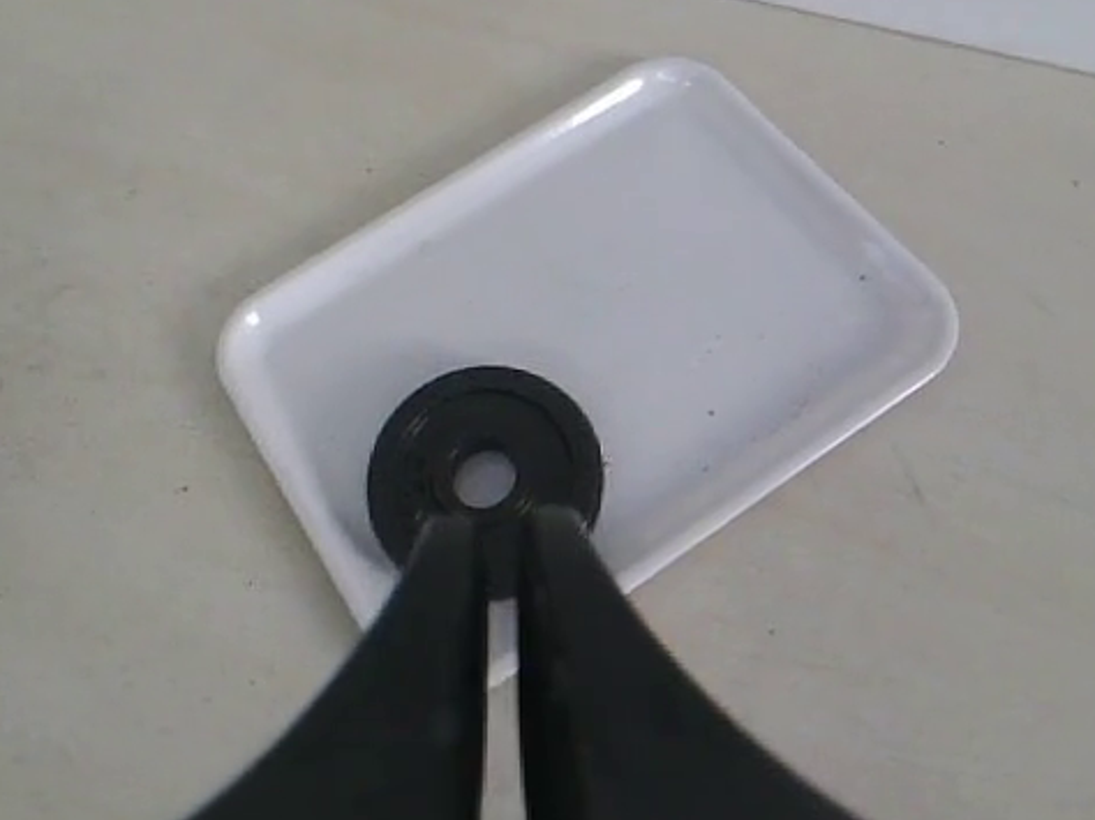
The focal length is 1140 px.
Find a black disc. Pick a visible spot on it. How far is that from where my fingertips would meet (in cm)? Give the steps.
Where the fingertips would meet: at (491, 588), depth ≈ 12.0 cm
Black disc: at (483, 410), depth ≈ 46.4 cm
Forward = object depth − fingertip depth = 46.4 − 12.0 = 34.4 cm
Right of the fingertips ≈ -0.5 cm
Down from the fingertips ≈ 1.9 cm
Distance = √(forward² + right² + down²) = √(34.4² + (-0.5)² + 1.9²) = 34.5 cm
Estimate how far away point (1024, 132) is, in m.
0.52
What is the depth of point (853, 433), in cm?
44.7
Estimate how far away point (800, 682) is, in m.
0.41
